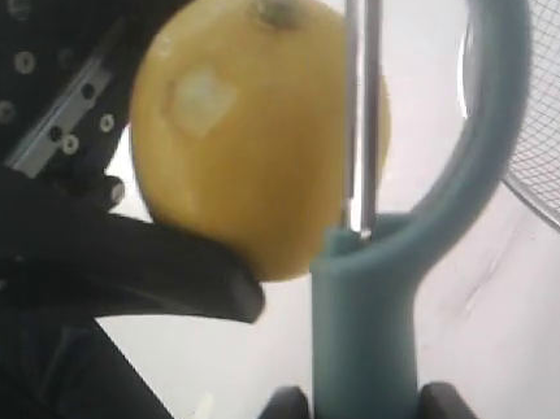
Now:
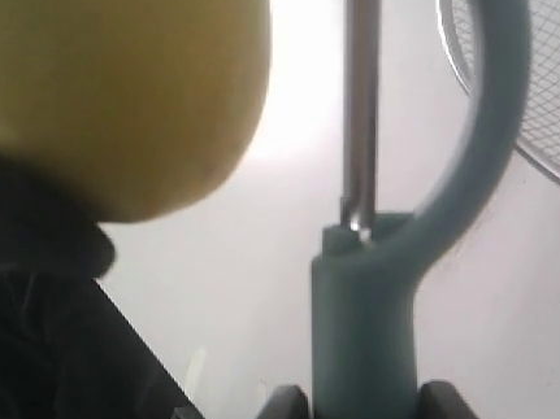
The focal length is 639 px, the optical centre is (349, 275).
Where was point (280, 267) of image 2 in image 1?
[292, 317]
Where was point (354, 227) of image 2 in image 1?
moved
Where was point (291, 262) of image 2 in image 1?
[304, 312]
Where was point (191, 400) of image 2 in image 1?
out of view
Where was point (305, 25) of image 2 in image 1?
hidden
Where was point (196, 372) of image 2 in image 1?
out of view
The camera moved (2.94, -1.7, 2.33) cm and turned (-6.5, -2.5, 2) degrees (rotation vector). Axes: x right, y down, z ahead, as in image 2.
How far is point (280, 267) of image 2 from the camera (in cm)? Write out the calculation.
Same point in image 1: (292, 317)
Lens distortion: small
With the camera's turn undone = (292, 317) rotated by (6.5, 2.5, -2) degrees = (320, 246)
Shift in x = 320 - 280 = 40 px
Pixels from centre = 320 - 349 = -29 px
Depth = (focal length · move right - pixels from centre · move ahead) / shift = (639 · 2.94 - (-29) · 2.33) / 40 = (1878.66 - (-67.57)) / 40 = 1946.23 / 40 = 48.7 cm
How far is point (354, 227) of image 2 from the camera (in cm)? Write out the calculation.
Same point in image 1: it moved, so can't triangulate
Estimated depth ≈ 10.9 cm
